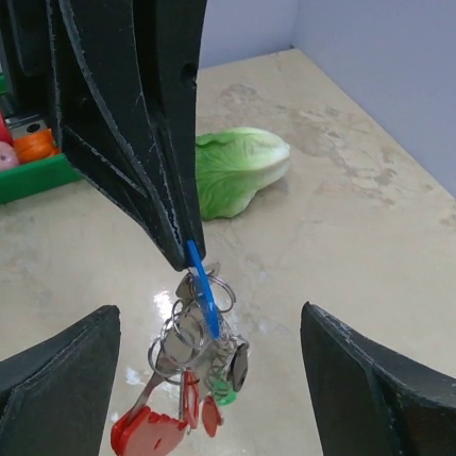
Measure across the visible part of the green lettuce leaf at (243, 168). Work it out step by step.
Physical span ≈ 11.0 cm
Edges: (238, 127), (248, 204)
Apparent span = √((248 − 238)² + (204 − 127)²) = 78 px
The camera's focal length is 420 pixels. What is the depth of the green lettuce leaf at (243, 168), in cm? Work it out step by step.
Depth = focal length × physical span / apparent span = 420 × 11.0 / 78 = 59.2 cm
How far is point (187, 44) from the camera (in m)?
0.146
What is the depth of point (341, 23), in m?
0.773
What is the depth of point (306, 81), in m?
0.831
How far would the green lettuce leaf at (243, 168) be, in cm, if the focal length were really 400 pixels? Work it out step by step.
Depth = focal length × physical span / apparent span = 400 × 11.0 / 78 = 56.4 cm
